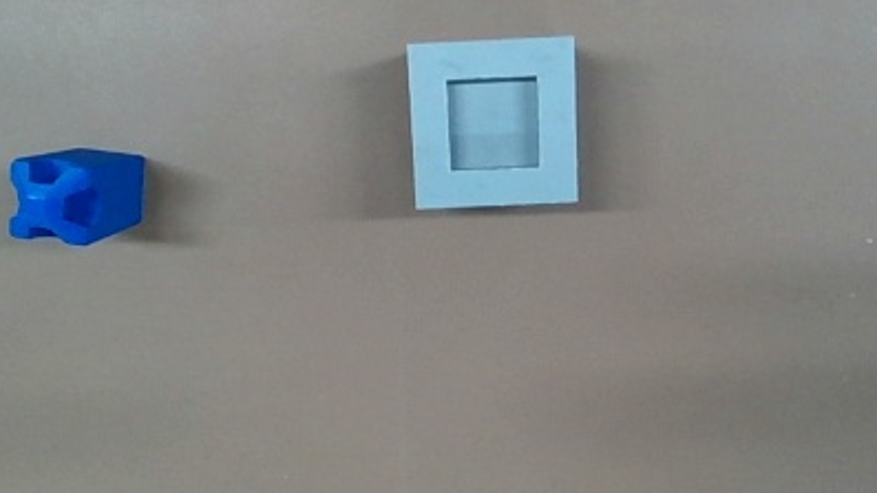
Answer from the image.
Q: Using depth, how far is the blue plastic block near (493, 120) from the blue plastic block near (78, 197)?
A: My estimate is 23.5 cm.
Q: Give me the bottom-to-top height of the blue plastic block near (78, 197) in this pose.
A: It stands 8.9 cm high.
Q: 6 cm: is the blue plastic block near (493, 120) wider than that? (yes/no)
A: yes
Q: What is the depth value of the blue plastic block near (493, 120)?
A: 46.8 cm from the camera.
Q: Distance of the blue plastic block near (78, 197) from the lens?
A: Maybe 47.3 cm.
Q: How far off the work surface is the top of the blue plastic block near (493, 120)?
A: It reaches 8.0 cm.
